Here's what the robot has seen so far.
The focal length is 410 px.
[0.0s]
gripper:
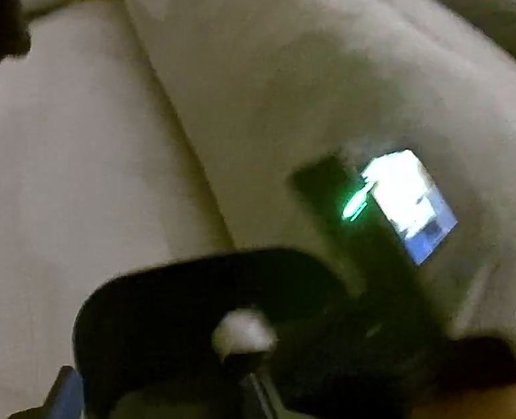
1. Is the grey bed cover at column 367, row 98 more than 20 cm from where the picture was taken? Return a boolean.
True
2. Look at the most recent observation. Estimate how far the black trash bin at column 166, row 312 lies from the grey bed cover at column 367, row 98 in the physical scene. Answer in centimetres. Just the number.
26.2
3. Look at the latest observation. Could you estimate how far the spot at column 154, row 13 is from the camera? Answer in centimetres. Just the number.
79.8
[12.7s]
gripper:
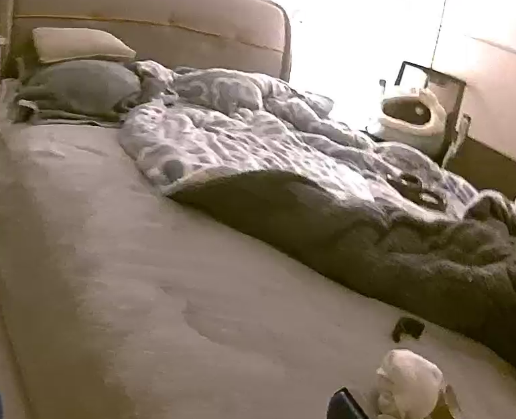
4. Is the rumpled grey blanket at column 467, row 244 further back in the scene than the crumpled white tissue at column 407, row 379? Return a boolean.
True
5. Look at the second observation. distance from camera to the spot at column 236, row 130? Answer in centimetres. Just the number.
124.1
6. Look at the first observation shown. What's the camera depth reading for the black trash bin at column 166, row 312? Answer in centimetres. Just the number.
34.3
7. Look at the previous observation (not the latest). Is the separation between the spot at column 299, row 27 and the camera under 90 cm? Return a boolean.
True
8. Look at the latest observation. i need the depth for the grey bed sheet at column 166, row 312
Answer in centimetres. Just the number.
41.7
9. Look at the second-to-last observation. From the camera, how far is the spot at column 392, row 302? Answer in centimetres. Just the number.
14.8
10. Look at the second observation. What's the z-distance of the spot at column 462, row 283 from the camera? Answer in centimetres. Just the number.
50.9
